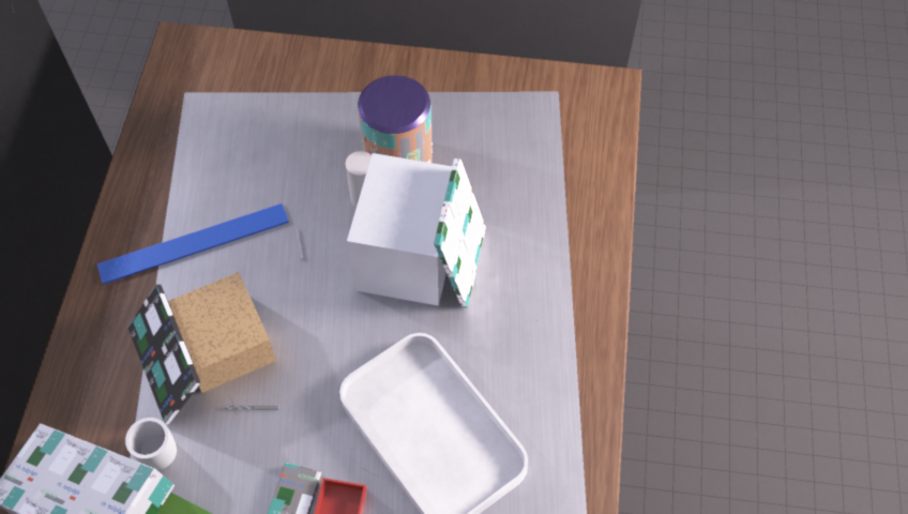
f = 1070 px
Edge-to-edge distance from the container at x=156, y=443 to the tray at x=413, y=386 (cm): 16
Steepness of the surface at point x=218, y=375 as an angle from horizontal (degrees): 90
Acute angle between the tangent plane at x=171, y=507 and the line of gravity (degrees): 90
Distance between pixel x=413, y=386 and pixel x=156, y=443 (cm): 25
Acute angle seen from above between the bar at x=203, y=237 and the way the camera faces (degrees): 68
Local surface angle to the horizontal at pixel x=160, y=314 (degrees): 51
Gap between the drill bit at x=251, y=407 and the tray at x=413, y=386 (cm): 6
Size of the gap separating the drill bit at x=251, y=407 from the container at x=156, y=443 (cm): 5
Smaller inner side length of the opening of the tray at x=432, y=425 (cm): 11
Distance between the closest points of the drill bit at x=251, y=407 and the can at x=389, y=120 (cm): 27
